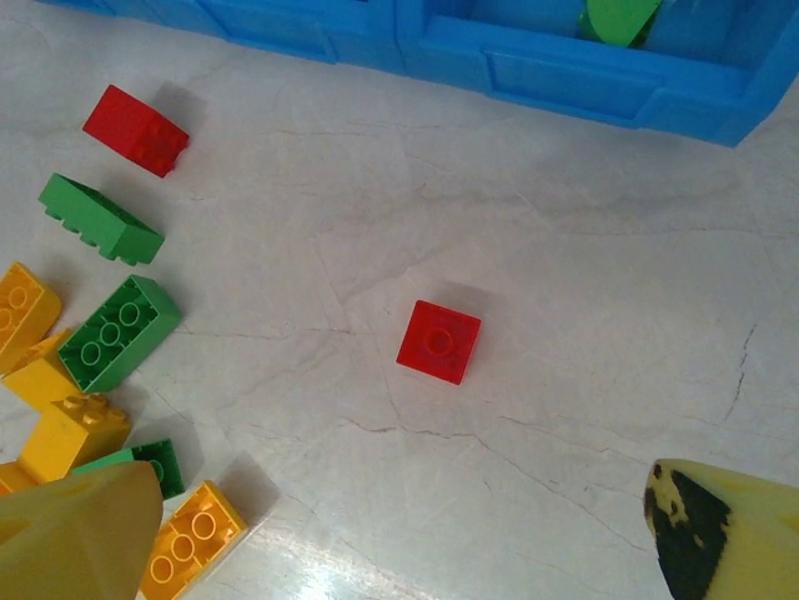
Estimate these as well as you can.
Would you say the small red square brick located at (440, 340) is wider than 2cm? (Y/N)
Y
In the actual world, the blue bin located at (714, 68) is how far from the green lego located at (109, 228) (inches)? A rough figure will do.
~12in
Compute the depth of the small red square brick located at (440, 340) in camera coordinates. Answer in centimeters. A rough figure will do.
~23cm
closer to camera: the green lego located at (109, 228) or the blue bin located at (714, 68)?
the blue bin
